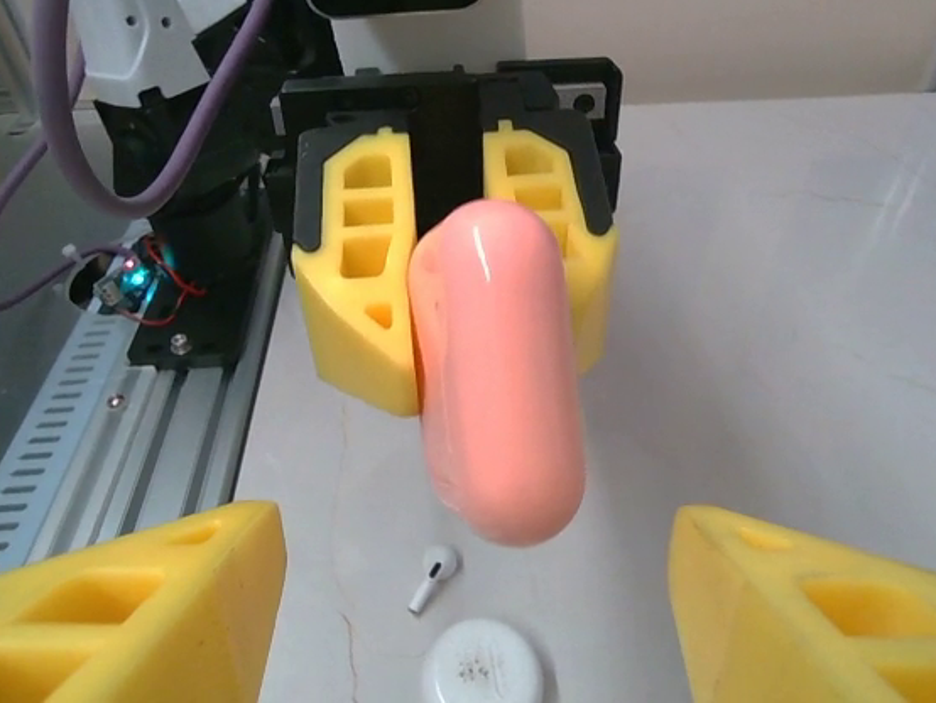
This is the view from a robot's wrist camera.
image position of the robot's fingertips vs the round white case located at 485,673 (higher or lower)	higher
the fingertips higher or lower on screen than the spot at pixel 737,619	higher
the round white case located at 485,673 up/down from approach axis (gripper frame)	down by 7.4 in
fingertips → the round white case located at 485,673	8.5 in
